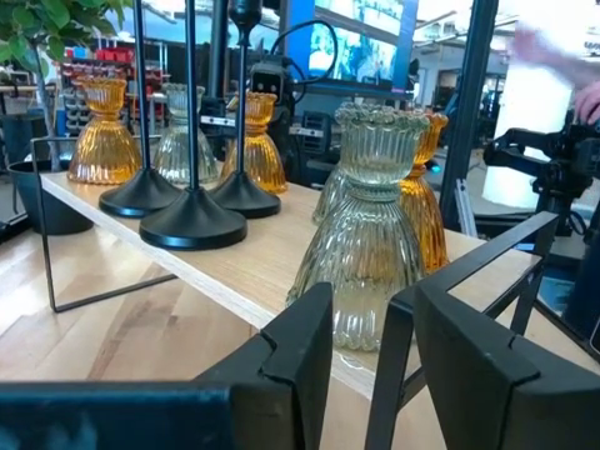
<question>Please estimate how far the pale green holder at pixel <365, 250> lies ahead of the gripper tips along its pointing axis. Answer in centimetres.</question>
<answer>Approximately 4.8 cm.</answer>
